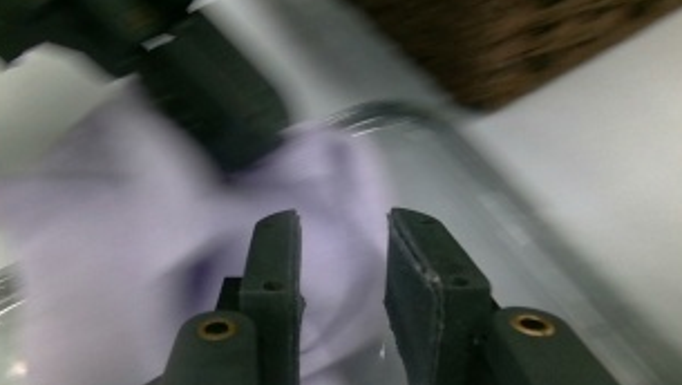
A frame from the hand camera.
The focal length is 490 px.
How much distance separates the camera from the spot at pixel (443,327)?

0.069 meters.

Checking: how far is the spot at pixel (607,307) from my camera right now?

0.132 meters.

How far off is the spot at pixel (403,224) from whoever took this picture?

0.090 meters.

